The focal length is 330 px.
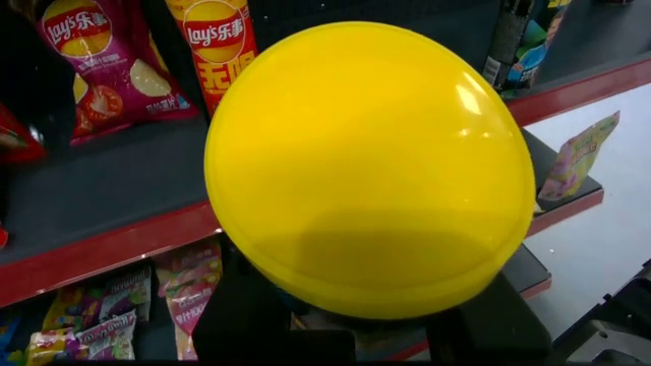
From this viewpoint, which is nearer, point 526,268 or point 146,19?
point 146,19

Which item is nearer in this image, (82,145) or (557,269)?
(82,145)

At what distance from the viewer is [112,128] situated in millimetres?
448

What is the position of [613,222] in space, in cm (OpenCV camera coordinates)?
(134.4, 15.0, 151.6)

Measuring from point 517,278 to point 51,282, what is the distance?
125.6 cm

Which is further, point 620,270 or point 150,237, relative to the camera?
point 620,270

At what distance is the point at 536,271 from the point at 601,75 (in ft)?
2.937

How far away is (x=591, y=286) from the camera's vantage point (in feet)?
4.341

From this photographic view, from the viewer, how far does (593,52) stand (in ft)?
1.628

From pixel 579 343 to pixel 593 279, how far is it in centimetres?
127.3

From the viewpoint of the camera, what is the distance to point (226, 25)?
0.871ft

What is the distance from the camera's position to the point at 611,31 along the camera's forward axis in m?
0.545

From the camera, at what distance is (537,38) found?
40.6cm

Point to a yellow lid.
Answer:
(366, 163)

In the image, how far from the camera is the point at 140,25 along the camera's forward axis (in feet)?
1.465

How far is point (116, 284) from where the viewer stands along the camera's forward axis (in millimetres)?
746

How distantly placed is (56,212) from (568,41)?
0.754m

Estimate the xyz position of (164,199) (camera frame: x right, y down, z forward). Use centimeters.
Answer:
(-17.1, 1.1, 35.6)
